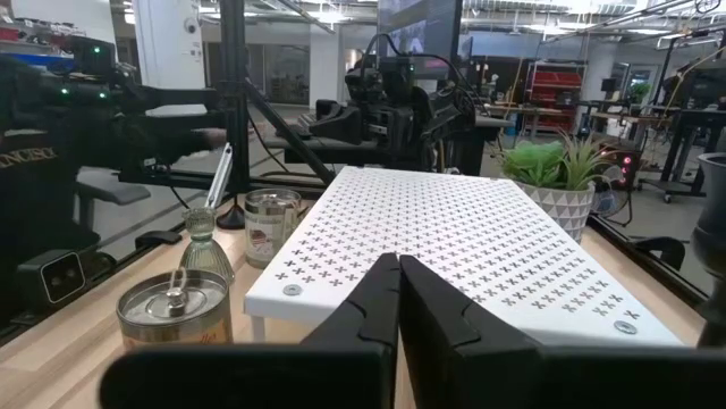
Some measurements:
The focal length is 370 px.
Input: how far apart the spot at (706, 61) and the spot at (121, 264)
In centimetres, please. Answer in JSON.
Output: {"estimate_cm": 579.6}
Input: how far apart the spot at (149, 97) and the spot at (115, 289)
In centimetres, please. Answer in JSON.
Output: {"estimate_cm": 50.4}
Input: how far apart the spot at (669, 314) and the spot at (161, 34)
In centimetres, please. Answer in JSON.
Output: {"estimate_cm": 461.9}
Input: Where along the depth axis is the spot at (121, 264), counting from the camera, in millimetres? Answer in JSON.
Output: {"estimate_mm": 481}
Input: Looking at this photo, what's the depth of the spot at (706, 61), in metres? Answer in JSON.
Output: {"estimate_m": 4.133}
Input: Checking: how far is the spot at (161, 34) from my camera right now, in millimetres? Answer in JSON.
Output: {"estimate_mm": 3832}
